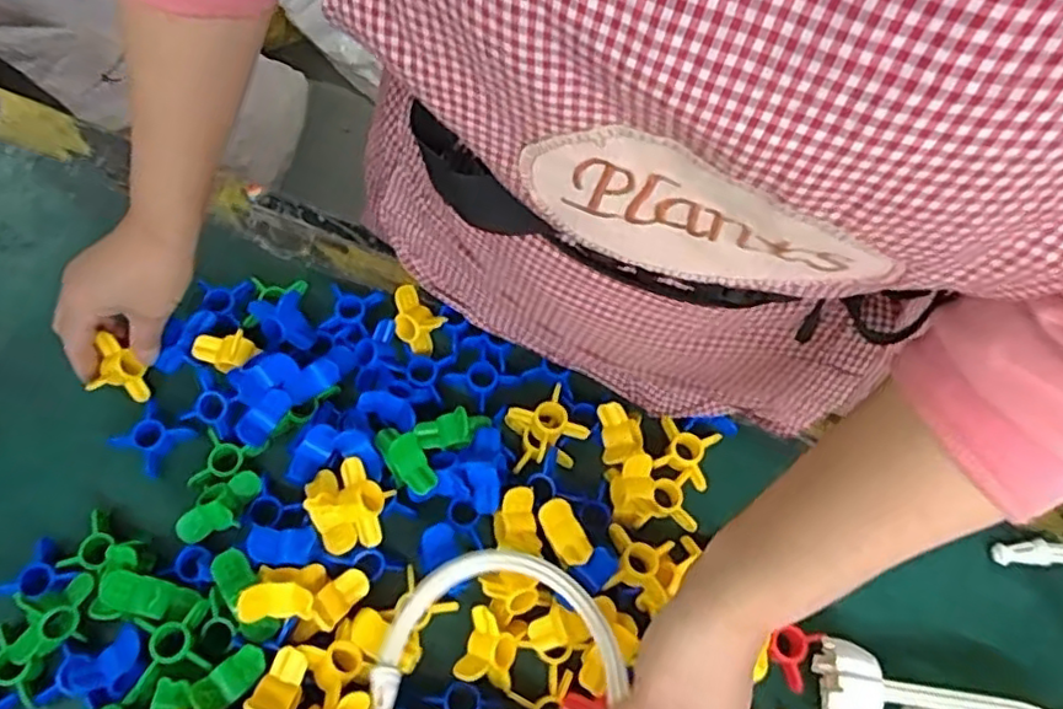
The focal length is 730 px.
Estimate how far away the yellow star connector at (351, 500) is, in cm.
46.0
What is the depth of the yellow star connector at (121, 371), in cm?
50.1
